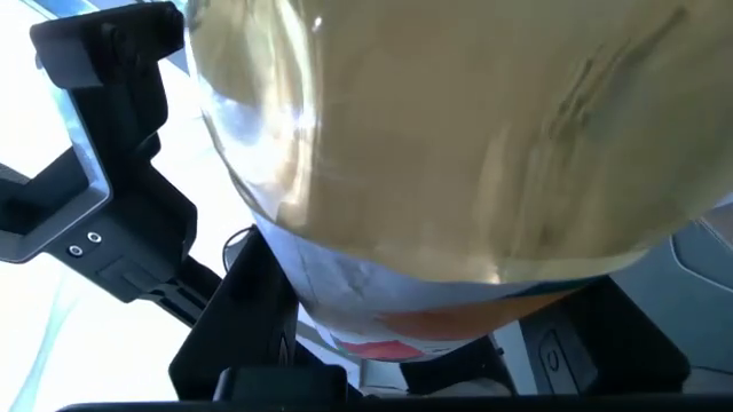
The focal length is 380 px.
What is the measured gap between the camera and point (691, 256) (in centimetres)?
106.8

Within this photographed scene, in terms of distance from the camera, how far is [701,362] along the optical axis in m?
0.907

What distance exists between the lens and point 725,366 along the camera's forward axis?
869mm
